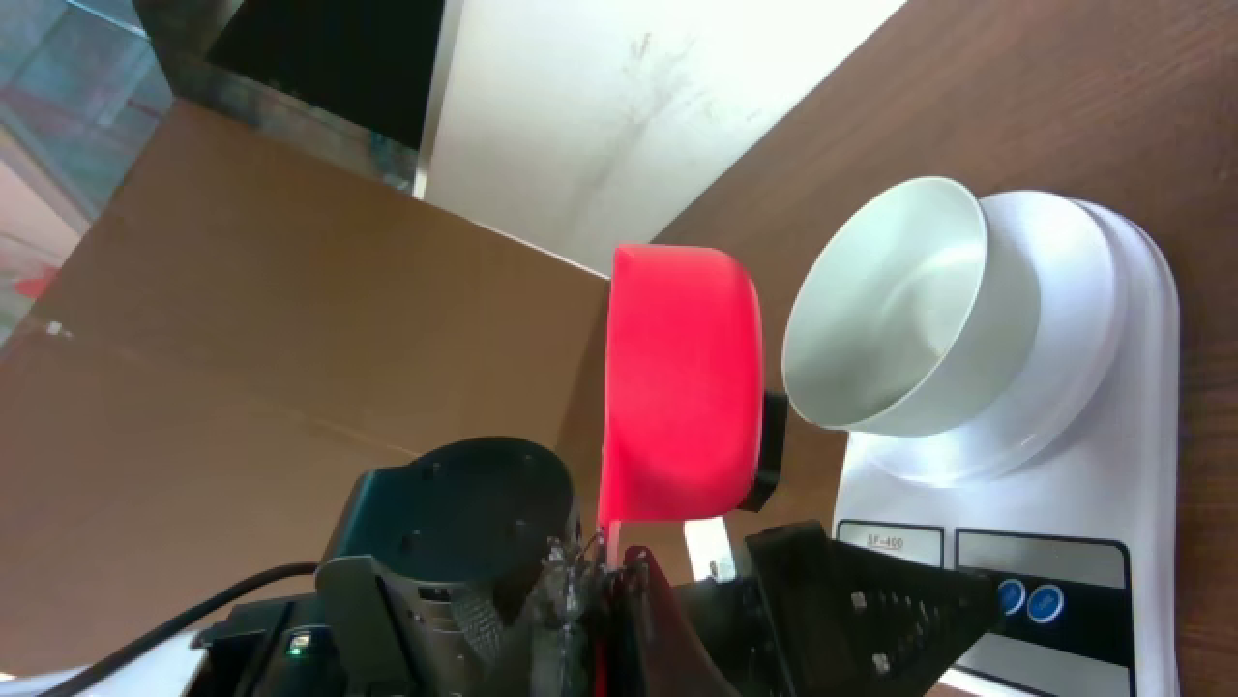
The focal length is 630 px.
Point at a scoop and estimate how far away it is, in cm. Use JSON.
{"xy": [677, 390], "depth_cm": 10.5}
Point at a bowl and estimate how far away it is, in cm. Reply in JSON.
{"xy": [900, 312], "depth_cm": 32.4}
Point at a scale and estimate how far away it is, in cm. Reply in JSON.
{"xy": [1113, 390], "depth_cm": 22.7}
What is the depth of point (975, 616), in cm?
22.9
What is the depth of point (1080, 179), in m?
0.31
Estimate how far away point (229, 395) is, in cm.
90.5
